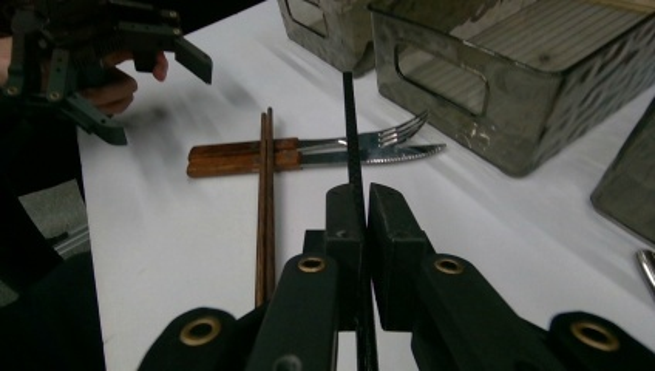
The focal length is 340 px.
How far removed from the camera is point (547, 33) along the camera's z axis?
12.40 inches

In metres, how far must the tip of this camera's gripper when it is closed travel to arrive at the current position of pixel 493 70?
0.130

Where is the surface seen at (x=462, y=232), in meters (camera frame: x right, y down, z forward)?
(0.080, 0.028, 0.199)

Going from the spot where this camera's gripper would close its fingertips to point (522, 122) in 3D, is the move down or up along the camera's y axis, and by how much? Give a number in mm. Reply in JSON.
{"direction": "up", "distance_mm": 42}

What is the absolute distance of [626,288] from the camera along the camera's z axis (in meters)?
0.162

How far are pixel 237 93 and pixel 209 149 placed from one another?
0.329 feet

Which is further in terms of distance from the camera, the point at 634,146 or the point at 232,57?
the point at 232,57

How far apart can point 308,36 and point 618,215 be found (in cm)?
31.1

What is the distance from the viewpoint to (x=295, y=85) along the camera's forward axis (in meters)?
0.345

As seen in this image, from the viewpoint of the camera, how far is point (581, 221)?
18.8 cm

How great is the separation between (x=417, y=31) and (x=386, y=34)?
0.035 meters

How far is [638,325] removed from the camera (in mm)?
152

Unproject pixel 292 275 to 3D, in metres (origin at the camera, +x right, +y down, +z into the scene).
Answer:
(-0.007, 0.018, 0.066)

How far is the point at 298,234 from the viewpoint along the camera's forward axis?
0.223 metres

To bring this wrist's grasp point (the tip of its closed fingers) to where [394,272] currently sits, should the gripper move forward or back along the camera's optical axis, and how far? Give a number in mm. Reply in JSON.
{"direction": "back", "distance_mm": 39}

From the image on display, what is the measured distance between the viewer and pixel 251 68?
39.0 cm

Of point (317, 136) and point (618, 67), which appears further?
point (317, 136)

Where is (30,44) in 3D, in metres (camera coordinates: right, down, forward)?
(-0.211, -0.100, 0.237)

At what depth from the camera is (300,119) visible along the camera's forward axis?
305mm

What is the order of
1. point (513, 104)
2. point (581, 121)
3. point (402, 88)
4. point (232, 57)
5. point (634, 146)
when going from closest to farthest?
point (634, 146), point (513, 104), point (581, 121), point (402, 88), point (232, 57)

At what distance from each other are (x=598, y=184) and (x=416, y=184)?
100 millimetres

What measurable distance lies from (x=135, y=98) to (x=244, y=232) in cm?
27.6

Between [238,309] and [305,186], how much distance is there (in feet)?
0.319

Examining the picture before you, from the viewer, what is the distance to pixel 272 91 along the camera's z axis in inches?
13.65

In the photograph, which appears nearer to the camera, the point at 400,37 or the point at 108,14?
the point at 400,37

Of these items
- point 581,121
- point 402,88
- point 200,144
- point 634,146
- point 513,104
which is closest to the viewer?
point 634,146

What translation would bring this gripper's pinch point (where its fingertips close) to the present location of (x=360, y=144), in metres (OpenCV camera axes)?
(0.017, -0.038, 0.149)
